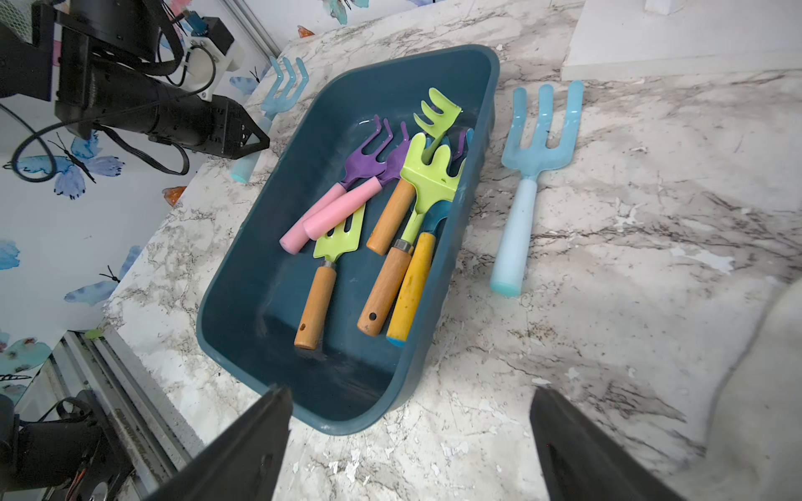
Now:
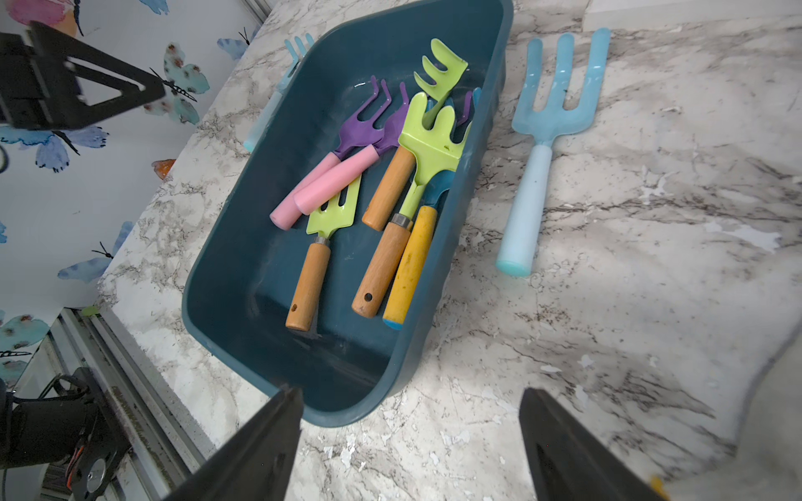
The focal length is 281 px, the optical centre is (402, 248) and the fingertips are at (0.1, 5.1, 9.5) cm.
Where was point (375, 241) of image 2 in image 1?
[379, 265]
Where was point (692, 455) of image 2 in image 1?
[668, 457]
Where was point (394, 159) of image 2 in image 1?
[396, 190]
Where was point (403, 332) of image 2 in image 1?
[406, 349]
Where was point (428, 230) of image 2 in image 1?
[427, 254]
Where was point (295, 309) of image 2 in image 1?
[303, 328]
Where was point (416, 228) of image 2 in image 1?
[417, 252]
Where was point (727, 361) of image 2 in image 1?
[695, 371]
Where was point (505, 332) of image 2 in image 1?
[499, 348]
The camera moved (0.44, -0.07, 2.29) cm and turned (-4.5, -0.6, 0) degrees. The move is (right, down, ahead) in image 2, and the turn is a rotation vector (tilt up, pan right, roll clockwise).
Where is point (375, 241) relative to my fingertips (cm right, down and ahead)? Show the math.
Match in image 1: (379, 265)
Lens distortion: small
With the camera's turn undone = (379, 265) rotated by (4.5, 0.6, 0) degrees = (382, 243)
Disparity in x = 382 - 375 = 7 px, too small to triangulate
Estimated depth ~ 28.0 cm
Right of the camera = (x - centre x) * depth / focal length = (375 - 402) * 28.0 / 281 = -2.7 cm
Down from the camera = (y - centre y) * depth / focal length = (241 - 248) * 28.0 / 281 = -0.7 cm
From the fingertips = (right, down, depth) - fingertips = (-2.7, -0.7, 28.0) - (0.1, 5.1, 9.5) = (-2.8, -5.8, 18.5) cm
If I closed now, would that point be between the fingertips? no
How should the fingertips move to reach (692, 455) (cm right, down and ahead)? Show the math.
Match in image 1: (668, 457)
Lens distortion: small
With the camera's turn undone = (668, 457) rotated by (4.5, 0.6, 0) degrees = (659, 426)
Disparity in x = 659 - 692 = -33 px
Pixels from centre = 659 - 402 = 257 px
Depth = (focal length * move right - pixels from centre * move ahead) / disparity = (281 * 0.44 - 257 * 2.29) / (-33) = (123.64 - 588.53) / (-33) = -464.89 / (-33) = 14.1 cm
Right of the camera ~ 14.6 cm
Down from the camera ~ 9.8 cm
From the fingertips = (right, down, depth) - fingertips = (14.6, 9.8, 14.1) - (0.1, 5.1, 9.5) = (14.5, 4.7, 4.6) cm
If I closed now, would that point be between the fingertips? no
